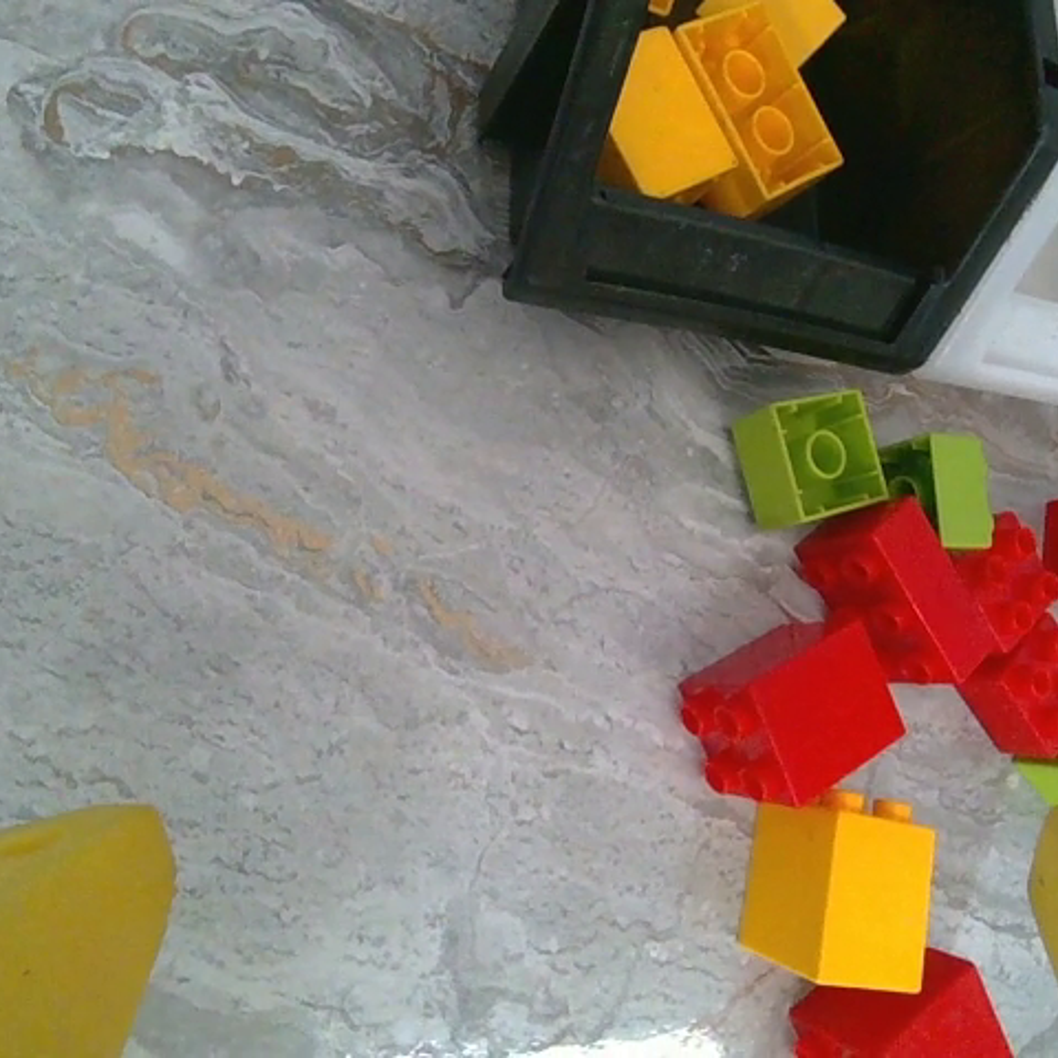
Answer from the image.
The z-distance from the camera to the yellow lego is 8 inches.
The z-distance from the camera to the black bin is 8 inches.
